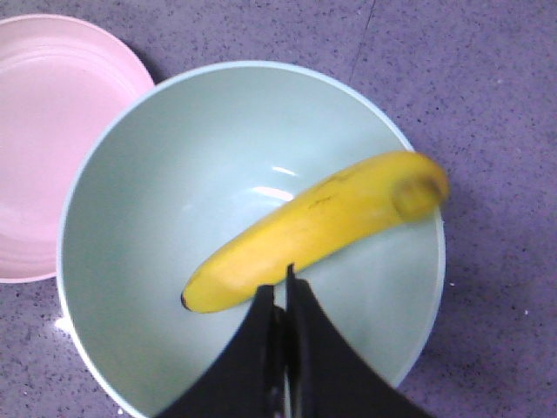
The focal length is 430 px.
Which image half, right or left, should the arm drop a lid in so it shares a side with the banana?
right
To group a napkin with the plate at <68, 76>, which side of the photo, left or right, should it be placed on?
left
